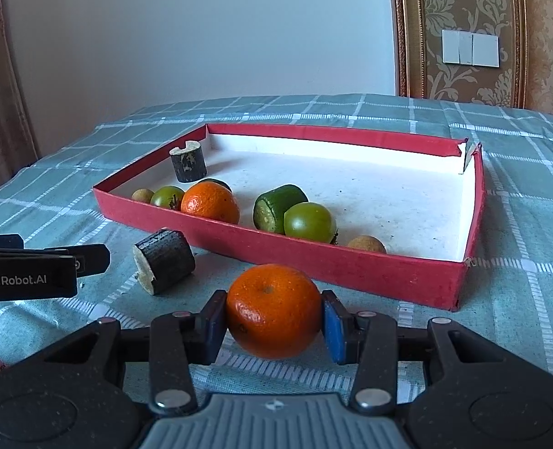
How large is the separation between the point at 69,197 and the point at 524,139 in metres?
0.62

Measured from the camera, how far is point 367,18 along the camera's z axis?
2.436ft

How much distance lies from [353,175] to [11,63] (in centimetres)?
124.9

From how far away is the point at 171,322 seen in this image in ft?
0.29

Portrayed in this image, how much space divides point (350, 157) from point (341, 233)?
129 mm

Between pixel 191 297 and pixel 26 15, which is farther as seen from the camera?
pixel 26 15

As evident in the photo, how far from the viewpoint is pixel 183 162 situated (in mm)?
340

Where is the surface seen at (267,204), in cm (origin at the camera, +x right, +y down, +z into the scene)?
(-0.6, -1.4, 23.9)

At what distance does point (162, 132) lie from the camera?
55.3 cm

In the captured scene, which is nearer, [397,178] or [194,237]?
[194,237]

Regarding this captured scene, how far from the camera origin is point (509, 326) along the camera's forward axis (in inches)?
6.03

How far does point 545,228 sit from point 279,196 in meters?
0.22

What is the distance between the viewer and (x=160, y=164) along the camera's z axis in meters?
0.37

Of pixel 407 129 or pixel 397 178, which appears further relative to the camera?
pixel 407 129

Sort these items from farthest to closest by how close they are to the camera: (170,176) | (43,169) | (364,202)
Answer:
(43,169) → (170,176) → (364,202)

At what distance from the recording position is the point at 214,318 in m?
0.11

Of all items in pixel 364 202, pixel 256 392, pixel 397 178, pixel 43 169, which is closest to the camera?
pixel 256 392

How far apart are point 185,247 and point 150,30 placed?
89.7 cm

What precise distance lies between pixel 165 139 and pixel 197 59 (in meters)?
0.48

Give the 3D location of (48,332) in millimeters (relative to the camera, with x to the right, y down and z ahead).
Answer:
(-153, 74, 184)

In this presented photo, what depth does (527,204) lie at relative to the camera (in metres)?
0.25

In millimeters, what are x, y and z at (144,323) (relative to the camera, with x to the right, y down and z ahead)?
(-79, 60, 190)

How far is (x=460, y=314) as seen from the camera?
169 mm
